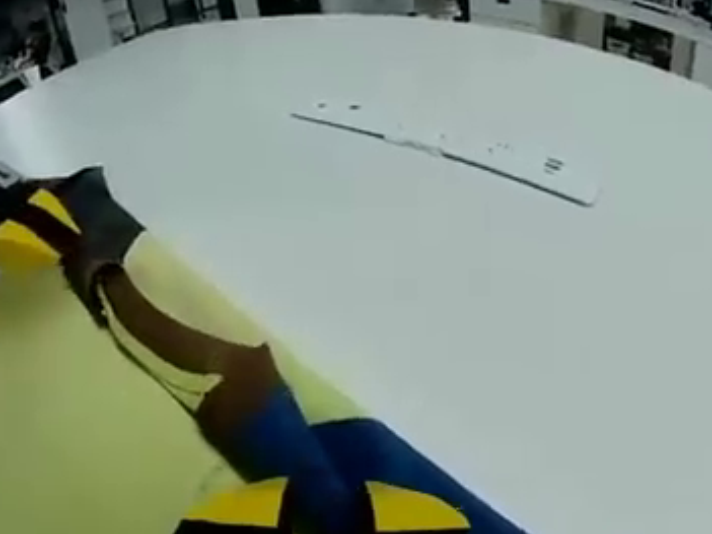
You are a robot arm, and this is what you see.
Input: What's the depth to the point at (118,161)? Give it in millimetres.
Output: 392
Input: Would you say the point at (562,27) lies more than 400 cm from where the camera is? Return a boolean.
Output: False
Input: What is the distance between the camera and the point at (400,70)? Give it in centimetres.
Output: 51.8
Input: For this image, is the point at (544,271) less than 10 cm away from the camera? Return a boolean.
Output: False
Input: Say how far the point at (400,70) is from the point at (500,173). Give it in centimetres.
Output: 29.0
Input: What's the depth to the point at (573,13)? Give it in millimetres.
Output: 1998
